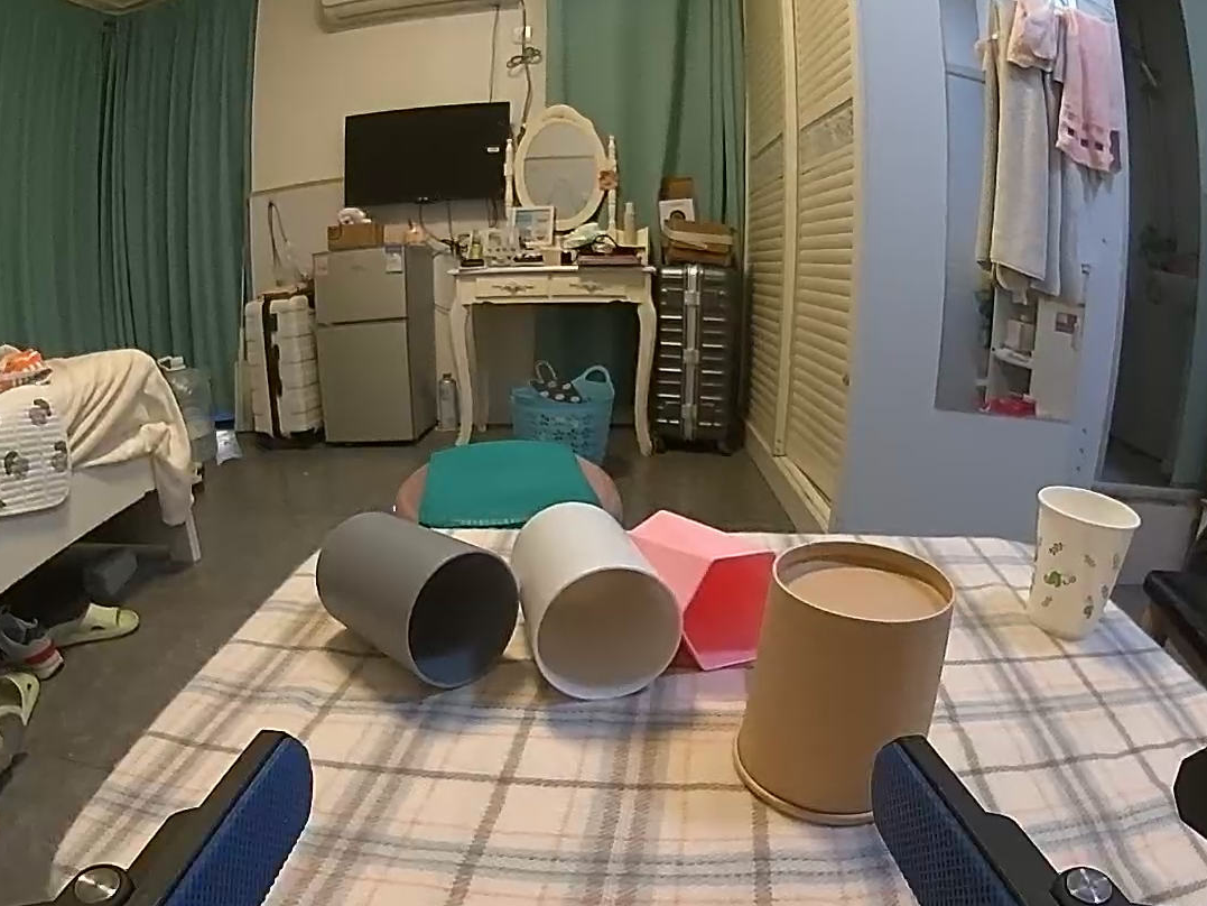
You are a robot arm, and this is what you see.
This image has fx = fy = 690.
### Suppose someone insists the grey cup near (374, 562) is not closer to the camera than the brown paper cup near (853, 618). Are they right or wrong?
right

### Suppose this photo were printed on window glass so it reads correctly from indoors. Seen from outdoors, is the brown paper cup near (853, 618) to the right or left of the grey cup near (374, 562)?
left

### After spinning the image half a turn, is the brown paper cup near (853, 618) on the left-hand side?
yes

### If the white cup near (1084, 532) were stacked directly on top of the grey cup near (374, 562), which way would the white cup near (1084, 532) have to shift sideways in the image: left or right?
left

